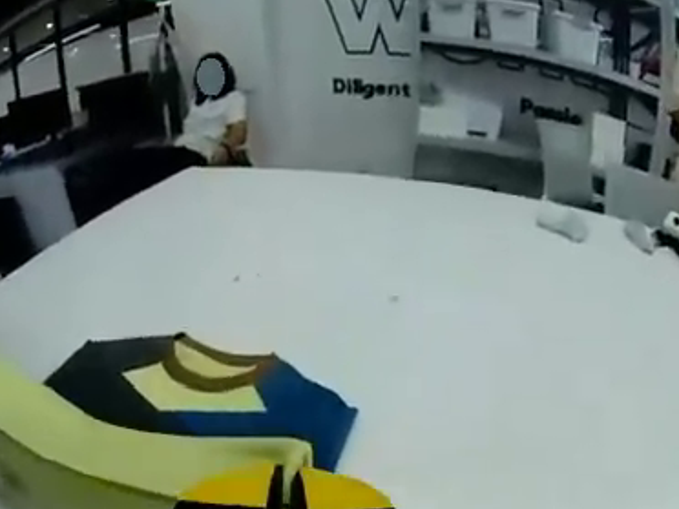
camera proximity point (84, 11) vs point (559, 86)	point (559, 86)
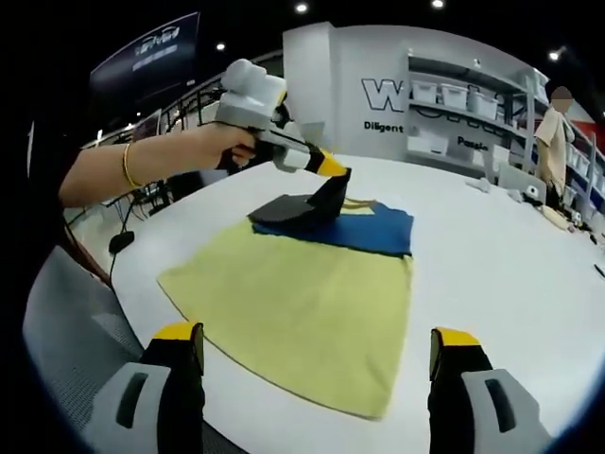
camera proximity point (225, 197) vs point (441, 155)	point (225, 197)
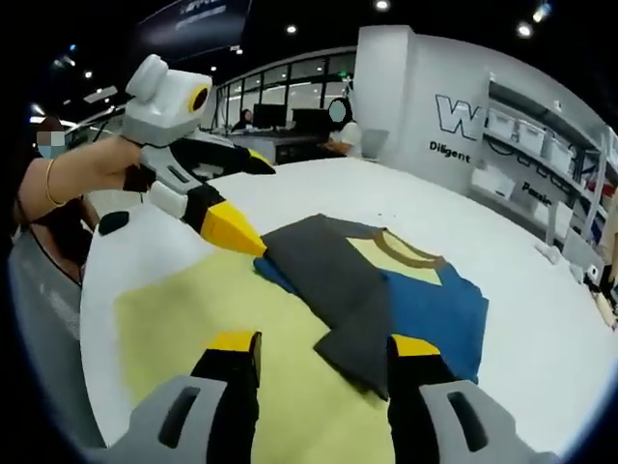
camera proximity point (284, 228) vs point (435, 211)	point (284, 228)
